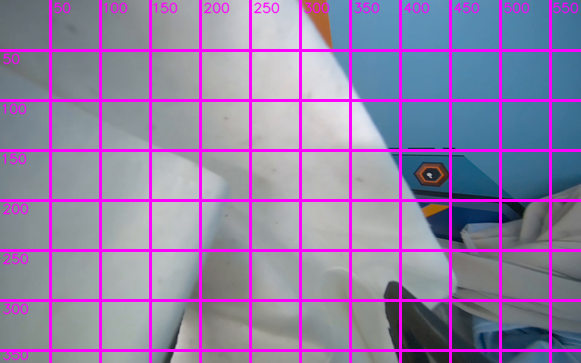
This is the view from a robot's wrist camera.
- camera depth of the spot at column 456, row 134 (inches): 11.2
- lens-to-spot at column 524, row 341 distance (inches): 8.4
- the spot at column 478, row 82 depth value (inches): 9.7
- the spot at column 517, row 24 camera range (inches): 8.2
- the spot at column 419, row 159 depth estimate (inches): 12.9
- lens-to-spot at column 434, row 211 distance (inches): 14.2
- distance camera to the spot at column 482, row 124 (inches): 10.5
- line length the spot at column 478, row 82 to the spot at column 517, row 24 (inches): 2.2
